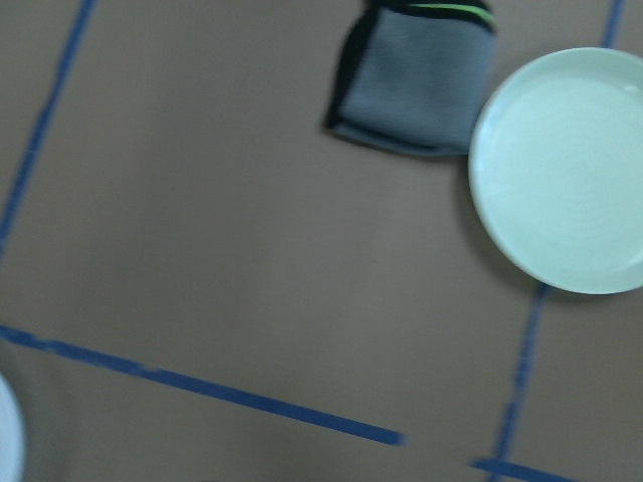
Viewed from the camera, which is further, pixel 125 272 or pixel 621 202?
pixel 621 202

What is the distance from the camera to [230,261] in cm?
34.2

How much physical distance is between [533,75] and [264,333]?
0.292 m

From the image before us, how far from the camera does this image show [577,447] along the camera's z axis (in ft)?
1.119

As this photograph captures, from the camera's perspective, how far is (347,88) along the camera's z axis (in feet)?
1.178

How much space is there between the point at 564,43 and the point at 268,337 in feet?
1.108

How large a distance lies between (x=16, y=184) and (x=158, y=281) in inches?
5.06

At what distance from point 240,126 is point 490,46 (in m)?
0.206

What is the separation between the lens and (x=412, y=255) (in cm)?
34.9

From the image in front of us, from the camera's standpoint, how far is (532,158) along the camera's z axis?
1.196 feet

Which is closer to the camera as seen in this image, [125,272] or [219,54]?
[125,272]

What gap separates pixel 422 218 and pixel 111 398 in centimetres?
26.2

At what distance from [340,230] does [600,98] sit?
0.238 metres

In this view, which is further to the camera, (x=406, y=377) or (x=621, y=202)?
(x=621, y=202)

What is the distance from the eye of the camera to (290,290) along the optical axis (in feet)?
1.121

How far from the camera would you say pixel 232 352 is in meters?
0.335

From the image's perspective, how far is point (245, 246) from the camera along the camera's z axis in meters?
0.344

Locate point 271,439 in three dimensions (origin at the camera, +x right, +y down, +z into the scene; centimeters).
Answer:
(-3.6, 14.2, 33.0)

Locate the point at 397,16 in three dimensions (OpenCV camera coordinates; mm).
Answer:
(59, -175, 364)

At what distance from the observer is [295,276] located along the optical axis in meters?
0.343

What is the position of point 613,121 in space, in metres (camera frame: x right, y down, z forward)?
(0.235, -0.096, 0.373)
